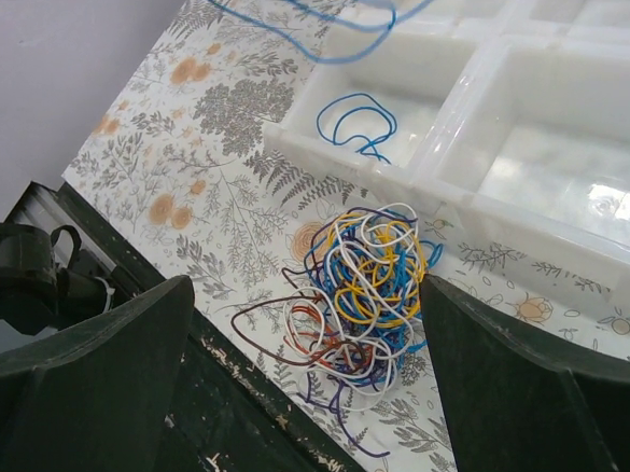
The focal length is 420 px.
Guess how far pixel (557,323) is from the lens. Answer in inches. Roughly is fine. Just the number.
11
Which of the two, pixel (432,413) or pixel (47,272), is further from the camera?
pixel (47,272)
what's the real distance pixel (562,208) to pixel (427,416)
Answer in inches. Roughly is fine. Just the number.
7
Does the gap between the lens and pixel (434,211) exceed 5in? Answer yes or no.
Yes
At what distance from the camera does pixel (562,208) appear? Answer in inches. Roughly is fine. Just the number.
12
